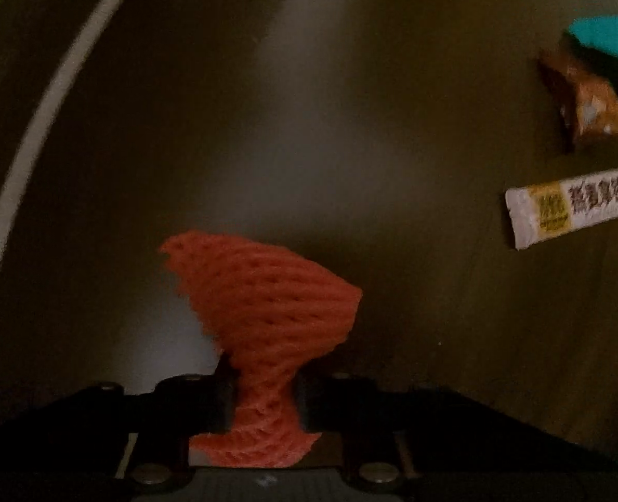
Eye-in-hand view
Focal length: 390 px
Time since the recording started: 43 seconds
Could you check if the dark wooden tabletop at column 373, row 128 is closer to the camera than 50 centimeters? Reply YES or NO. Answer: YES
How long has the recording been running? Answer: The recording has been running for 43 seconds.
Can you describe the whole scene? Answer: A black gripper is pinching a reddish-orange piece of stretchy foam netting above a dark, wood-like surface. On the right are a pale wrapped packet with printed characters, a shiny brownish wrapper and part of a teal object. A pale curved line runs along the upper left.
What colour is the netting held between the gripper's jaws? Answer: Reddish-orange
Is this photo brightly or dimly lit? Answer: The photo is dimly lit, with much of the scene in shadow.
